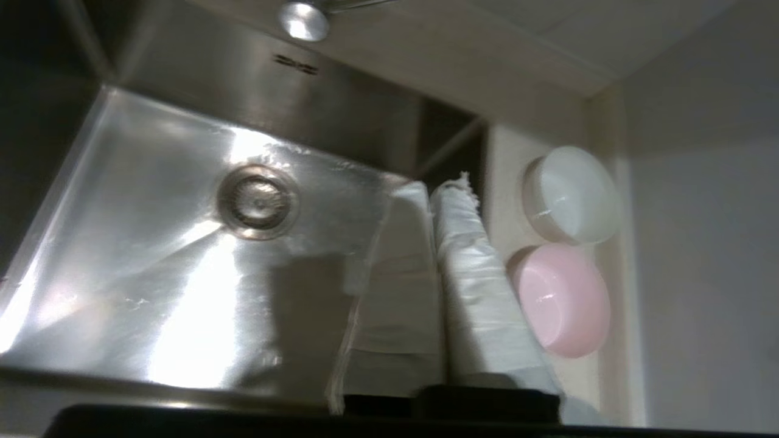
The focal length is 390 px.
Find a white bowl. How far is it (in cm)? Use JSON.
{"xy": [572, 194], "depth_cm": 47.3}
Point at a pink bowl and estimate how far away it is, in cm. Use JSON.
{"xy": [563, 298], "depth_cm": 45.1}
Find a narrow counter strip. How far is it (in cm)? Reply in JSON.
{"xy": [502, 164], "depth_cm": 50.2}
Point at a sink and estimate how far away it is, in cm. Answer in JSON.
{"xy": [153, 274], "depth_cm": 51.0}
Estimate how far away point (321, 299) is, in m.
0.568
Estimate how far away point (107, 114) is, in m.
0.539
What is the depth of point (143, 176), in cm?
53.8
